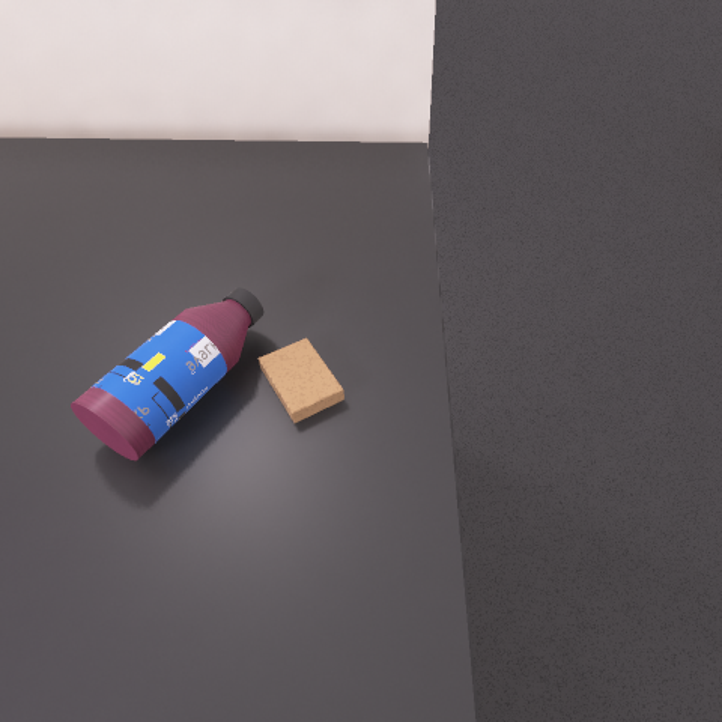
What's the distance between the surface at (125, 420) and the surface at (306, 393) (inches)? 4.6
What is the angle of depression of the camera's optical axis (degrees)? 49
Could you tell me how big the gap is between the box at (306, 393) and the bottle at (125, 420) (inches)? 0.5
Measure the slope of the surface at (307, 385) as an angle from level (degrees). 0
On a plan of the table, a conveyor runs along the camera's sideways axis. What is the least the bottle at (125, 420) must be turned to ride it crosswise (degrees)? 35
